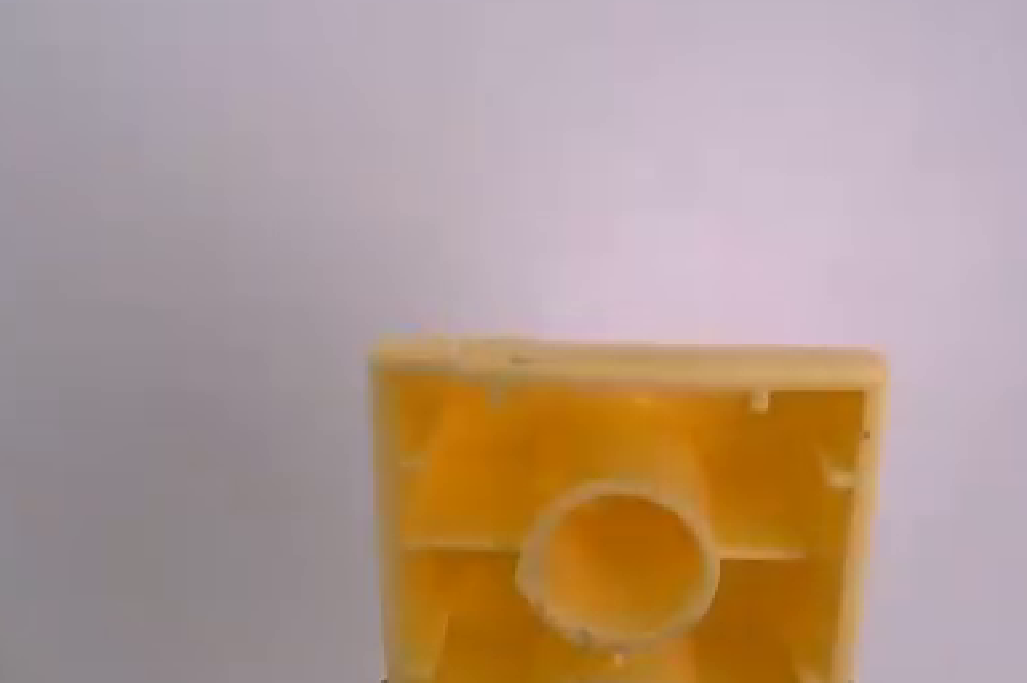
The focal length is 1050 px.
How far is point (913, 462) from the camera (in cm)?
26.9
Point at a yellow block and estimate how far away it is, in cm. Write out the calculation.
Location: (628, 636)
Edges: (388, 636), (852, 649)
Size in pixels = sqrt((852 - 388)^2 + (649 - 636)^2) = 464 px
Real size: about 3.2 cm
Depth = focal length * real size / size in pixels = 1050 * 3.2 / 464 = 7.2 cm
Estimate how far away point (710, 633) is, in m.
0.078
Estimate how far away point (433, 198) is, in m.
0.250
